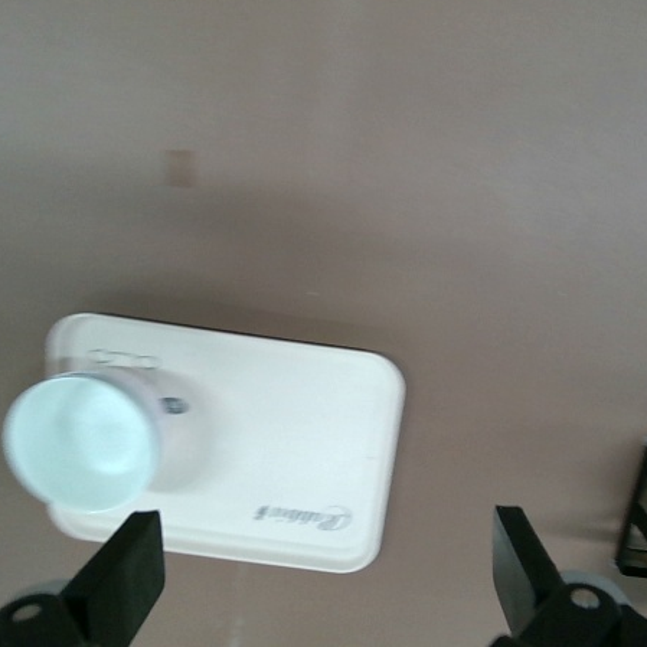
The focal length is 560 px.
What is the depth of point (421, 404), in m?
0.494
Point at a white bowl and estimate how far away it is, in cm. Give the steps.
Position in the image: (81, 438)
Edges: (7, 414), (153, 473)
Size in pixels = sqrt((153 - 7)^2 + (473 - 414)^2) = 157 px
True size: about 12.4 cm
Distance from the camera = focal length * true size / size in pixels = 560 * 12.4 / 157 = 44.2 cm
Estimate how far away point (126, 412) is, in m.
0.482
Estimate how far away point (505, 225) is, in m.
0.456
